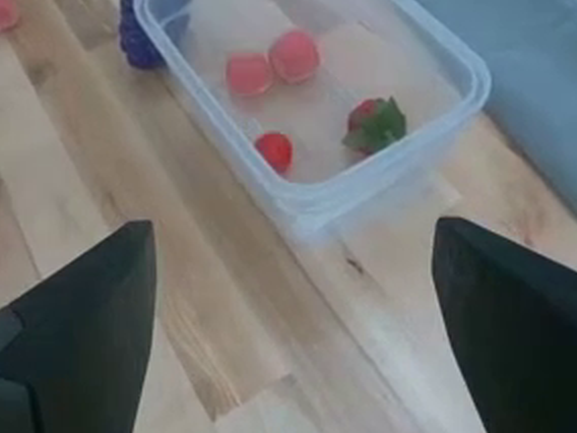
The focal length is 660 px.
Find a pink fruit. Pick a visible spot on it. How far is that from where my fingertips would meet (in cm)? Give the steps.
Where the fingertips would meet: at (299, 242), depth: about 10.9 cm
Pink fruit: at (297, 57), depth: about 41.2 cm
Forward = object depth - fingertip depth = 41.2 - 10.9 = 30.3 cm
Right of the fingertips: about 2.8 cm
Down from the fingertips: about -6.3 cm
Distance = sqrt(forward^2 + right^2 + down^2) = sqrt(30.3^2 + 2.8^2 + (-6.3)^2) = 31.1 cm
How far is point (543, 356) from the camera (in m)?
0.07
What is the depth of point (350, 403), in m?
0.30
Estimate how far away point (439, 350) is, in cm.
31.5
